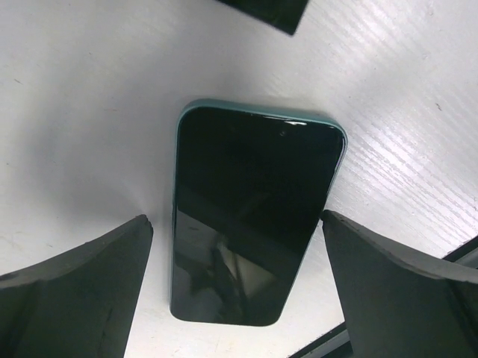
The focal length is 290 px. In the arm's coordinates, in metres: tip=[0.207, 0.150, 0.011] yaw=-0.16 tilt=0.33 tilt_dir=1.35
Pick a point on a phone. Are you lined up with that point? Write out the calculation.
Phone: pixel (258, 167)
Where the gripper would land: (237, 217)
Error right in the image ≈ 0.009 m
Error up in the image ≈ 0.032 m
Image right, in the arm's axes = (cos(yaw), sin(yaw)) = (cos(-0.16), sin(-0.16)) = (0.987, -0.159)
Image up, in the arm's axes = (-sin(yaw), cos(yaw)) = (0.159, 0.987)
Move = error right · image right + error up · image up = 0.009 · (0.987, -0.159) + 0.032 · (0.159, 0.987) = (0.014, 0.030) m
Target = tip + move = (0.207, 0.150) + (0.014, 0.030) = (0.221, 0.180) m
Distance to move = √(0.014² + 0.030²) = 0.033 m
Lined up (within 0.02 m)? 0.033 ≥ 0.02, so no
